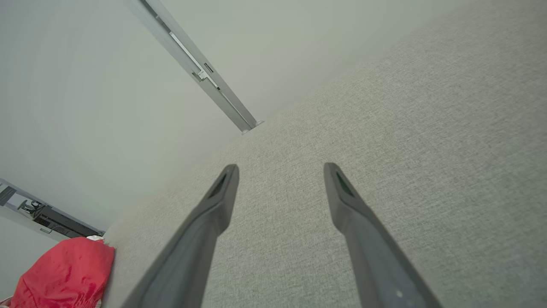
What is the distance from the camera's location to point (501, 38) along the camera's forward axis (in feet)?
0.760

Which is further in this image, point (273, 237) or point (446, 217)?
point (273, 237)

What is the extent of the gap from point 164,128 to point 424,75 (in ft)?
2.608

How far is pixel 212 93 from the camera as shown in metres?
0.725

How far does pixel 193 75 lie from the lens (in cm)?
68.3

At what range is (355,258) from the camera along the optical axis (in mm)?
73

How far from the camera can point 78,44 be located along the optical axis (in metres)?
0.606

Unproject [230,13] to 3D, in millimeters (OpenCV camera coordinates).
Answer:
(-120, -398, 592)

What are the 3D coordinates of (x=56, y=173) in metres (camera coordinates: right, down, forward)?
(-0.930, 0.081, 0.868)

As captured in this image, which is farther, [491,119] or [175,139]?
[175,139]

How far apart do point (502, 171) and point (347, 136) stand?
0.141 m

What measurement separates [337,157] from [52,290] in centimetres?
52.6

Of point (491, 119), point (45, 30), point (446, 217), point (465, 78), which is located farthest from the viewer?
point (45, 30)

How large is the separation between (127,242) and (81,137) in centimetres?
61.2

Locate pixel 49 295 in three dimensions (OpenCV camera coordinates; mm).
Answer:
(-384, 243, 335)

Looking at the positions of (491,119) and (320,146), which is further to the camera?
(320,146)

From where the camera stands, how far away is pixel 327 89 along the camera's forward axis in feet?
1.285

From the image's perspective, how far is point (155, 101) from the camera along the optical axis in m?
0.725

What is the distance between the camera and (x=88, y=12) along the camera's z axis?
0.563 meters

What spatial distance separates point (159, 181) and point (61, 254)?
55.5 centimetres

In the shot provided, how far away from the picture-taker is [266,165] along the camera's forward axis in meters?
0.316

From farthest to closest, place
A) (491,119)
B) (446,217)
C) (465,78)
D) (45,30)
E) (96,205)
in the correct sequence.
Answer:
(96,205)
(45,30)
(465,78)
(491,119)
(446,217)

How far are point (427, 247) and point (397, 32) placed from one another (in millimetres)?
726
